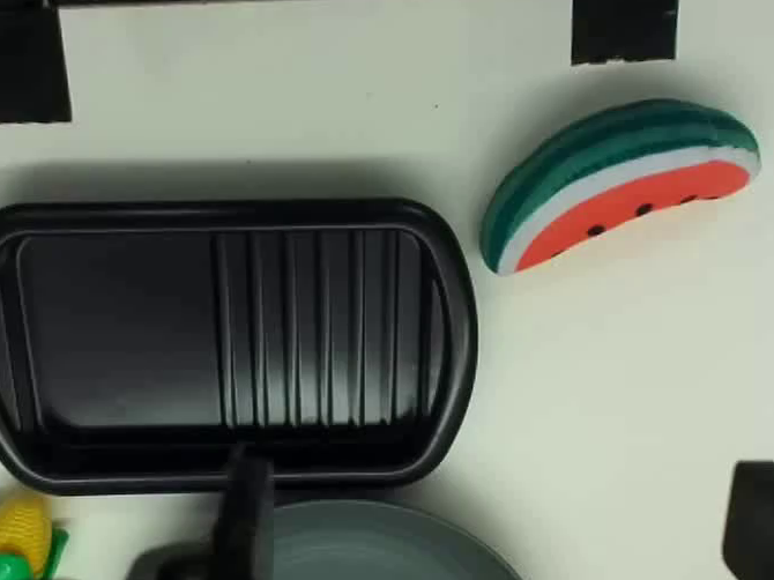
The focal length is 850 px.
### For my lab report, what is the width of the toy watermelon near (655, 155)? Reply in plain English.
2.0 inches, roughly.

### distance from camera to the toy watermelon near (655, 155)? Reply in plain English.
Depth: 14.9 inches.

